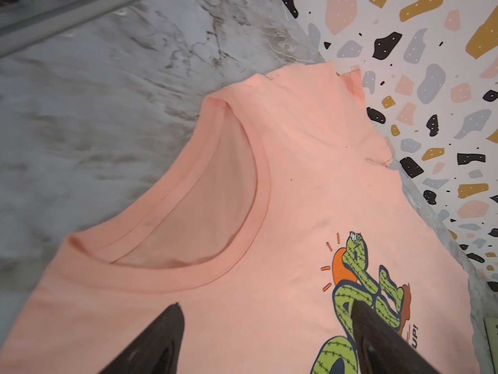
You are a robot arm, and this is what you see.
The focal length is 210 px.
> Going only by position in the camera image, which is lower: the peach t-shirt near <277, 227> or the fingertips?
the fingertips
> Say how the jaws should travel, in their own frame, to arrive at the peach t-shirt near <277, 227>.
1.3 centimeters right, 4.7 centimeters down and 13.2 centimeters forward
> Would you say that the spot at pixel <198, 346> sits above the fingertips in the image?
no
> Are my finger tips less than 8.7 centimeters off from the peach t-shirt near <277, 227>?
no
